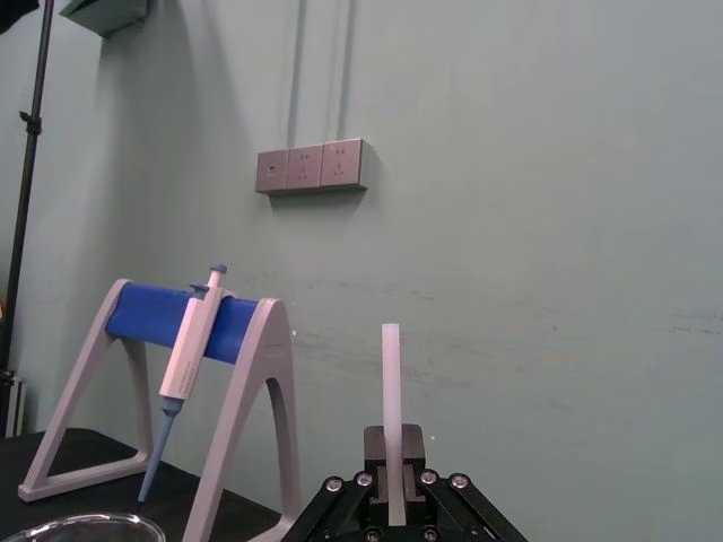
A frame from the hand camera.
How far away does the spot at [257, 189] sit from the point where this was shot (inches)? It's about 37.7 in away.
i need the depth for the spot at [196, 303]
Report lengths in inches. I'd estimate 18.2 in.
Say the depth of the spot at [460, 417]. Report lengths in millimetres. Its depth is about 717 mm.
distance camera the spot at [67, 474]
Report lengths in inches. Roughly 22.4 in from the viewpoint.
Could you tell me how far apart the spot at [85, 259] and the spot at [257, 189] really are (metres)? Looks like 0.788 m.
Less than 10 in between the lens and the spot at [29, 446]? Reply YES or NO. NO
